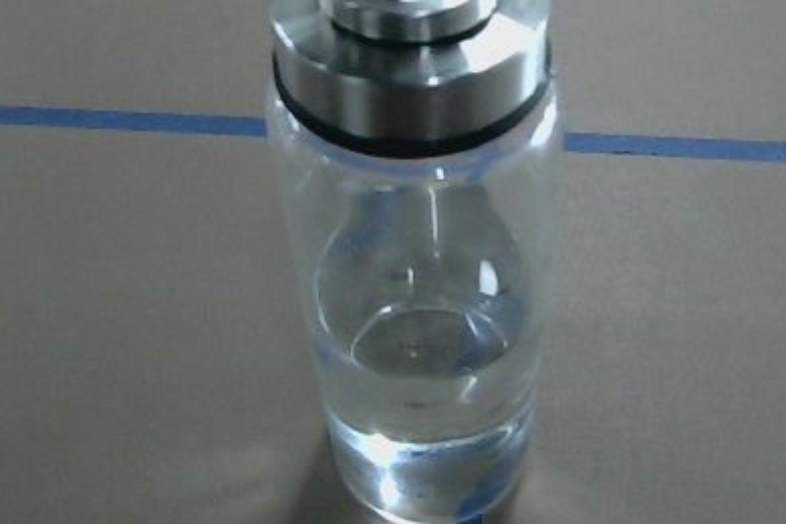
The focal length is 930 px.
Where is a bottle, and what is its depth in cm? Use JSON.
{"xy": [414, 117], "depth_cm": 15.8}
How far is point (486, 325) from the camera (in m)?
0.202
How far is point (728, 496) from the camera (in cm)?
27.1
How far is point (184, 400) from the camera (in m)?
0.291
